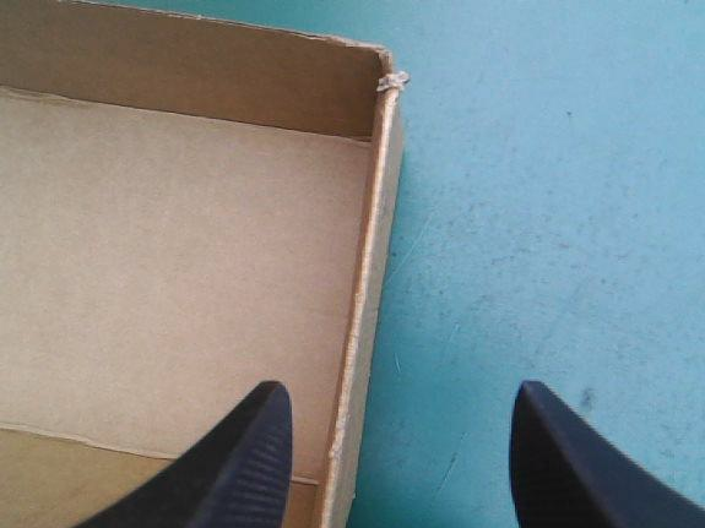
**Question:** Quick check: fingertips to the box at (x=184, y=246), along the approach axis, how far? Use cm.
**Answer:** That'd be 20.1cm.

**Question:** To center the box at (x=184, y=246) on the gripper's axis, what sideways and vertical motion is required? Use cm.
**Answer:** Go 11.1cm left and 3.1cm down.

